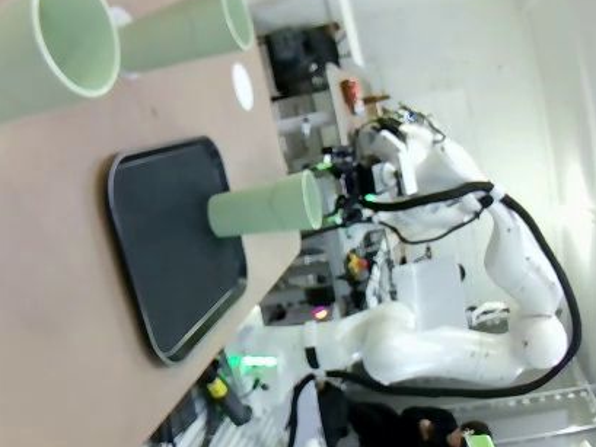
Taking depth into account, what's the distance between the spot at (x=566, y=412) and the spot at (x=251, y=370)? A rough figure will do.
397 cm

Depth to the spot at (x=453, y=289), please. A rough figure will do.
265 cm

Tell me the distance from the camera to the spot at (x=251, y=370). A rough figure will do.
113 cm

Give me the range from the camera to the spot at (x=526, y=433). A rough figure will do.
385 cm

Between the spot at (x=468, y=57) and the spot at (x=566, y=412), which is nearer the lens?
The spot at (x=566, y=412)

